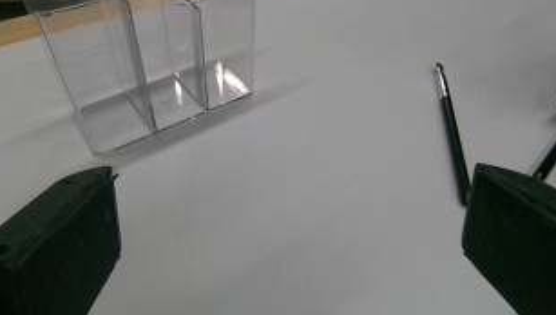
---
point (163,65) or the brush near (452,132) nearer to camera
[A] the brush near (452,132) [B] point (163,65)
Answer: [B]
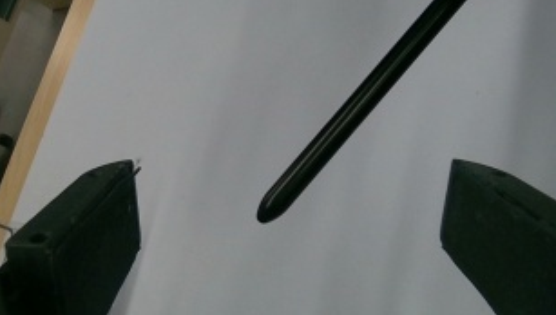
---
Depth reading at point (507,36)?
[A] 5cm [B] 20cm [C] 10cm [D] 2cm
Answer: [B]
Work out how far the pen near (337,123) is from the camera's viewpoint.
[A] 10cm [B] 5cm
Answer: [A]
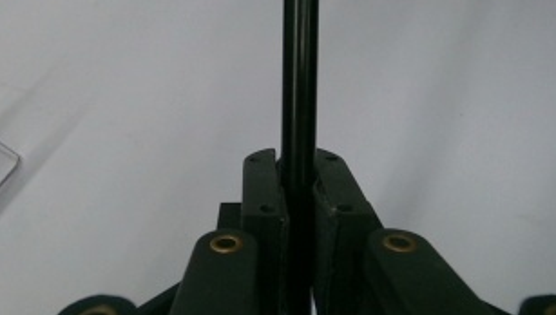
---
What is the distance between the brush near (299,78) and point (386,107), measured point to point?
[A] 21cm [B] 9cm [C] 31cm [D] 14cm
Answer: [D]
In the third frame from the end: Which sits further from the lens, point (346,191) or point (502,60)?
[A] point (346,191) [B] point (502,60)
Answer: [B]
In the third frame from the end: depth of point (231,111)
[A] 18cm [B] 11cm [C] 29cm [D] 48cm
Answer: [C]
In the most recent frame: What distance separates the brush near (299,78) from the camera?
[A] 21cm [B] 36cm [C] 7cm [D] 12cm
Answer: [C]
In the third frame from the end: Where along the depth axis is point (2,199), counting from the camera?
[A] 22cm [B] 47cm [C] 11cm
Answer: [A]
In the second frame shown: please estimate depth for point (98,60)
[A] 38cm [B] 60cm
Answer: [A]
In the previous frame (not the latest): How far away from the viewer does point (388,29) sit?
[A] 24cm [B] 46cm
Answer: [A]
